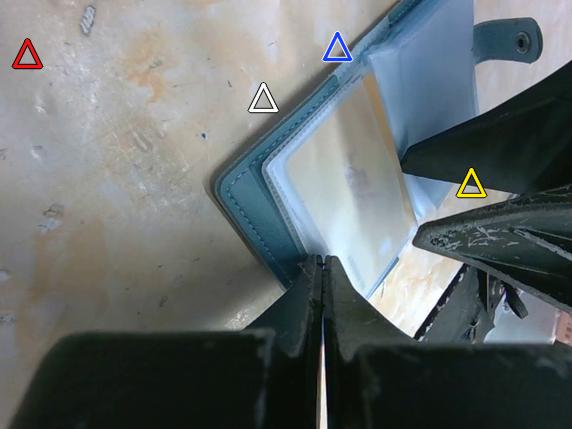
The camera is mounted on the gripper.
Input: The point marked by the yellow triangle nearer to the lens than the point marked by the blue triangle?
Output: No
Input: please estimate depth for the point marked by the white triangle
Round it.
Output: 0.12 m
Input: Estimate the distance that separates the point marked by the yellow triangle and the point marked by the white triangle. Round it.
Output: 0.12 m
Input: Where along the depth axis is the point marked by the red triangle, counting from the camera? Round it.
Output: 0.08 m
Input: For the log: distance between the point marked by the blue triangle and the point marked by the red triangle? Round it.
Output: 0.09 m
